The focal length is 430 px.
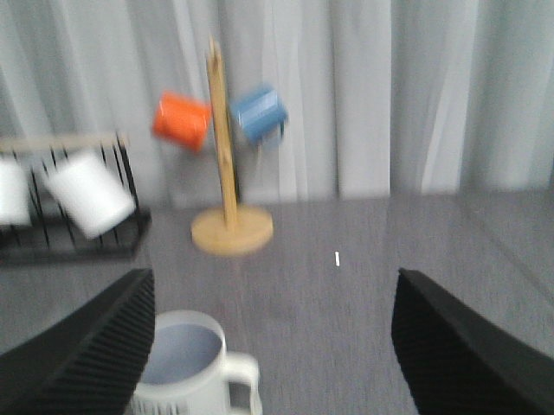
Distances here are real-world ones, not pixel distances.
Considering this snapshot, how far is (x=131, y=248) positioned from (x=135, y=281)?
578 mm

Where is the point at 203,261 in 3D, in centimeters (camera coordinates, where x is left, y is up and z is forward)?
(10.4, -9.5, 63.2)

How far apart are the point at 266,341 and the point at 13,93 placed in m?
0.59

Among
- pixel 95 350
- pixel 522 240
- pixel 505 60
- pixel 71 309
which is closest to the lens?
pixel 95 350

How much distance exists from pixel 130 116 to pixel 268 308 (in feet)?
1.43

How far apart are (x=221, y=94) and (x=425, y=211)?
39.4 cm

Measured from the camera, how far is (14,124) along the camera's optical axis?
733 millimetres

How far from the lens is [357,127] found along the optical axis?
74.3cm

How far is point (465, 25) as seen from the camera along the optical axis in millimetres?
647

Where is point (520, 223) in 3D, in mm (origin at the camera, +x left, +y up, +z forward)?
(-390, -41, 681)

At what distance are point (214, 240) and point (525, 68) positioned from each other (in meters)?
0.56

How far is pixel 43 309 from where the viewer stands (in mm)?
545

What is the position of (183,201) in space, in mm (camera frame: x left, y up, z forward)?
(172, -9, 813)

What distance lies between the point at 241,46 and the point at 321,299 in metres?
0.42

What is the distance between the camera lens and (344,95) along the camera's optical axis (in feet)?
2.36

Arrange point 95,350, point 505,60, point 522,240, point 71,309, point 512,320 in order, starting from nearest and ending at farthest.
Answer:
point 95,350 < point 512,320 < point 71,309 < point 522,240 < point 505,60

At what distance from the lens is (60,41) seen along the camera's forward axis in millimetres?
668

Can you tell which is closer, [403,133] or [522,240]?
[522,240]

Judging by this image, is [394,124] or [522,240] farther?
[394,124]

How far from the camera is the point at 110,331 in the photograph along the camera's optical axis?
87mm

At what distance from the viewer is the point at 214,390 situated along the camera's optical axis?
330 mm

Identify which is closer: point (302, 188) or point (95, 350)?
point (95, 350)

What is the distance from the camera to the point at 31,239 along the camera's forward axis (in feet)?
2.29
